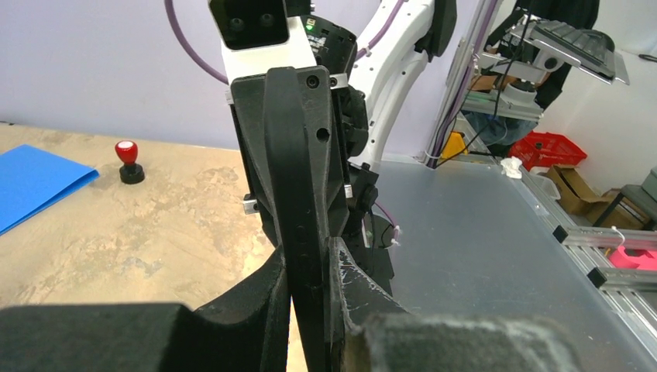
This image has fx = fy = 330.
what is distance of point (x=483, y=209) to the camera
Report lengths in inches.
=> ~29.3 in
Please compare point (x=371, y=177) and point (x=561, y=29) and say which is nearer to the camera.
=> point (x=371, y=177)
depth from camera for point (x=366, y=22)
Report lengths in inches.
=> ~26.0 in
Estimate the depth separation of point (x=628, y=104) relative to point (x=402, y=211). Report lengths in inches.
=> ~62.1 in
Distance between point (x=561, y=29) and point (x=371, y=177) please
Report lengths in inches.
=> ~18.1 in
